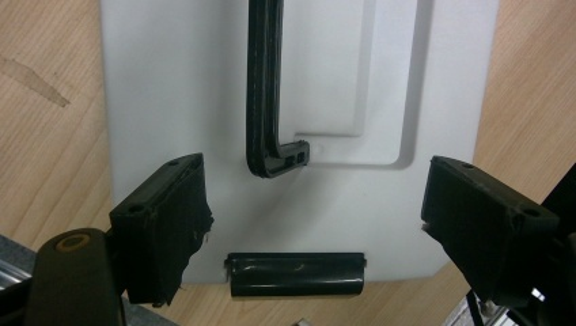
Judging by depth only, is the black handle @ (x=268, y=102) nearer to the viewer than point (x=34, y=189)? (yes/no)
yes

please estimate depth for point (x=493, y=296)
7.2cm from the camera.

Is the distance from the camera to point (x=84, y=60) greater than the distance to point (x=79, y=246)? (yes/no)
yes

What's the depth of point (x=508, y=59) in this frame?
About 16.5cm from the camera.

In this picture, how far from the camera is point (x=281, y=276)?
That's 14.4cm.

